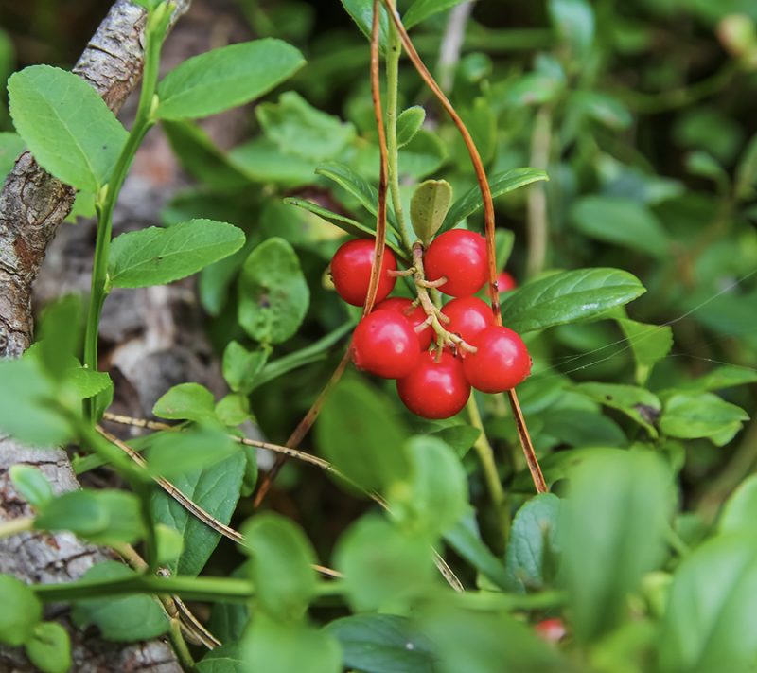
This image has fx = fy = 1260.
What would a ruler say the green leaf at [613, 536] is, lengthwise?

17mm

Looking at the cluster of red berries, how wide is it?
(a) 46mm (b) 87mm (c) 25mm

c

What's the physical length of the berry stem at [431, 308]?

13mm

Find the distance between the cluster of red berries and the camera.
(a) 72mm (b) 143mm

b

From the image, estimate how long the dry brown stick at [288, 453] really is.
(a) 106mm (b) 72mm (c) 49mm

c

